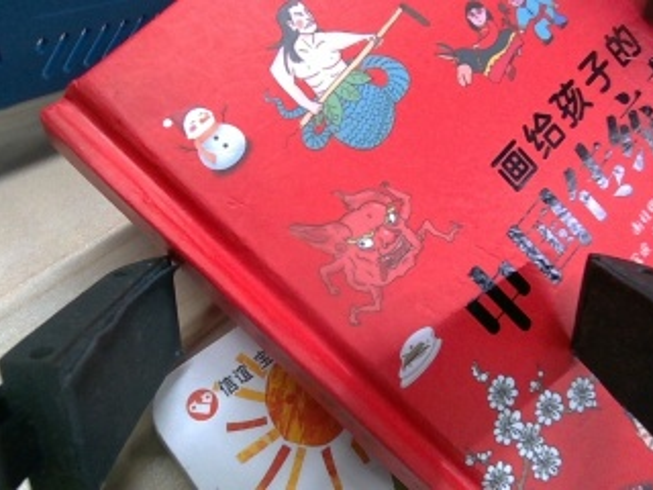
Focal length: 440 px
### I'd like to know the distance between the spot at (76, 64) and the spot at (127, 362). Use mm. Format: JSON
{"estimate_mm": 109}

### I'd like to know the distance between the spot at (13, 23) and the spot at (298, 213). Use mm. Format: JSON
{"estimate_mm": 97}

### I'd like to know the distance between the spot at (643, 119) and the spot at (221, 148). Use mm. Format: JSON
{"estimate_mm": 93}

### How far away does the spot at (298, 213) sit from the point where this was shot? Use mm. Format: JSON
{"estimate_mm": 78}

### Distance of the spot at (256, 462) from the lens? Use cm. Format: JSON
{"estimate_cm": 10.2}

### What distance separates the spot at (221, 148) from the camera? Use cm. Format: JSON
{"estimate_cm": 7.7}

